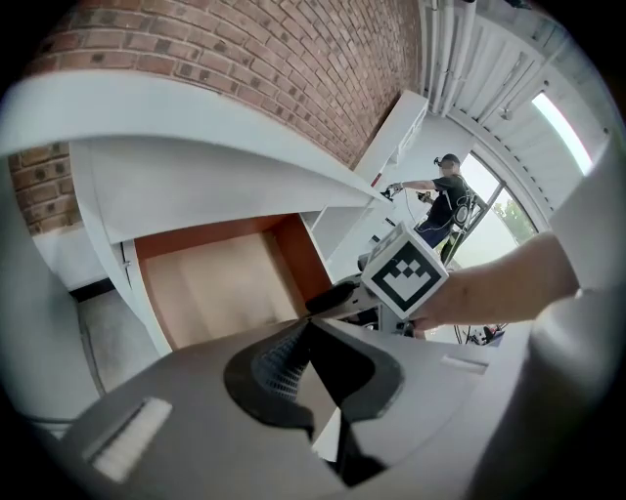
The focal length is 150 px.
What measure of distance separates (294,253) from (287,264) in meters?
0.041

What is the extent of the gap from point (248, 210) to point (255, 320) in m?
0.205

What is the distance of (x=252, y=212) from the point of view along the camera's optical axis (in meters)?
0.158

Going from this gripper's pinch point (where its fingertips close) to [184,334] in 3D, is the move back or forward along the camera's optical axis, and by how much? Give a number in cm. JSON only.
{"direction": "forward", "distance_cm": 4.6}

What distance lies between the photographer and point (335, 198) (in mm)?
311

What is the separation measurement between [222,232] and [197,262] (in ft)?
0.223

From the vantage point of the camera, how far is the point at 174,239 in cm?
17.4

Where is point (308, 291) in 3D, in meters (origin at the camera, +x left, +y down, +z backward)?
(0.004, 0.106, -0.347)

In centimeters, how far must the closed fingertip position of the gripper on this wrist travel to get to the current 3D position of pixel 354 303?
8.4

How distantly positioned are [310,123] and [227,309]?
0.991 metres

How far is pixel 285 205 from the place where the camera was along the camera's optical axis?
0.631ft

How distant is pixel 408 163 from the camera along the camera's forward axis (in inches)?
83.12

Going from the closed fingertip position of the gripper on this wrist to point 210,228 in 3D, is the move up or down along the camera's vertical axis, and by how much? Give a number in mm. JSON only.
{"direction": "up", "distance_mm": 86}

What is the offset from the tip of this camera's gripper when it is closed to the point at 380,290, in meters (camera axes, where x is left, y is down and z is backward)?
(-0.061, -0.012, -0.023)

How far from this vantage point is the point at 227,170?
0.098m

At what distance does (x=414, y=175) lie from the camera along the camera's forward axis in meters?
2.126

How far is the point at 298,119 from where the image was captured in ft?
2.130

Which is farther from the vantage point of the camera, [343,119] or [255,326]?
[343,119]

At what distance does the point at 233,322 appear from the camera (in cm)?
21.9

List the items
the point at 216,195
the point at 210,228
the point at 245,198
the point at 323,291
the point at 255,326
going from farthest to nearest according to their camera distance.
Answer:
the point at 323,291 → the point at 255,326 → the point at 210,228 → the point at 245,198 → the point at 216,195

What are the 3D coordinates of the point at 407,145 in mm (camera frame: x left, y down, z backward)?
(-1317, -1385, -1554)

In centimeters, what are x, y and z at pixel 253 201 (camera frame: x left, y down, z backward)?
(5.9, -4.8, -14.5)

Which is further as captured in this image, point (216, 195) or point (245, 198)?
point (245, 198)

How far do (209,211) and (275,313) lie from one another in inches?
9.50

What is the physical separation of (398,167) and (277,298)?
2940 mm

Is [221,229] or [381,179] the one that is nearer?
[221,229]

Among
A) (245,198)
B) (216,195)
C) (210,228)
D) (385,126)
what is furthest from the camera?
(385,126)
